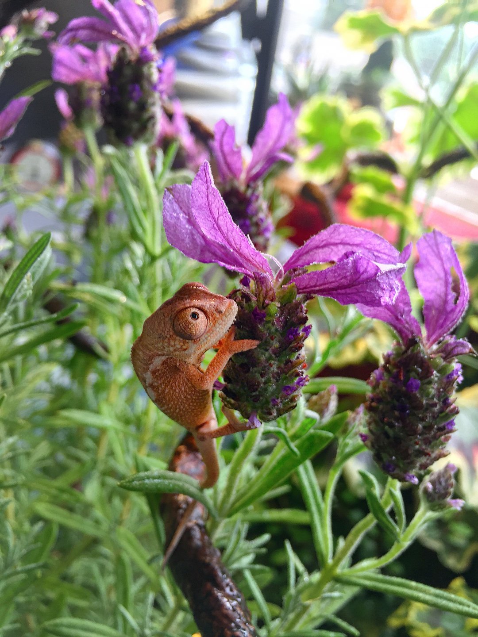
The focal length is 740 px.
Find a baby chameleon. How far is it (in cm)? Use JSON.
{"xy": [183, 361], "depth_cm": 10.5}
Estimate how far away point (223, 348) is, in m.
0.104
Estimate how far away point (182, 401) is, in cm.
10.6
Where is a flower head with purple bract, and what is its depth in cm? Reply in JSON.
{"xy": [276, 292], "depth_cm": 10.7}
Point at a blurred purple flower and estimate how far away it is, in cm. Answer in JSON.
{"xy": [418, 366], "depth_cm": 11.5}
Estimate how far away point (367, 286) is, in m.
0.100
